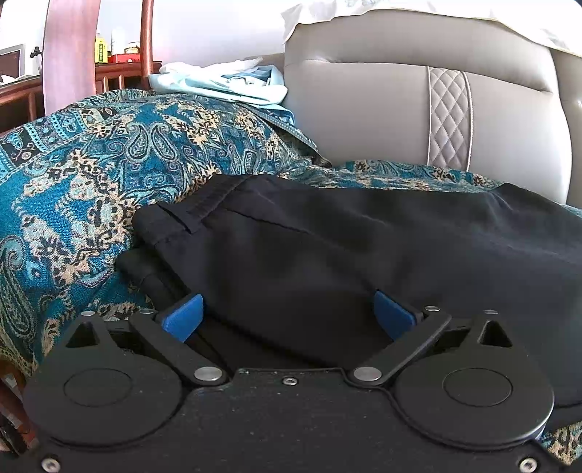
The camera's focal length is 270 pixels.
How far into the scene is the spot at (395, 280), counting from the camera in cm? 14.8cm
Please estimate how far the spot at (395, 280) lies from the spot at (435, 106). Use cm. 43.4cm
Give me the direct distance from the spot at (126, 280) to the spot at (382, 168). Use cm. 44.8cm
Compute the norm of the vector from the spot at (489, 79) to the spot at (94, 285). Use cm. 70.4cm
What's the distance to the spot at (382, 168) from the camera position in cm? 47.9cm
Given the spot at (126, 280) and the spot at (435, 106), return the one closer to the camera. The spot at (126, 280)
Is the spot at (474, 88) nearer to the camera than the spot at (94, 285), or the other way round? The spot at (94, 285)
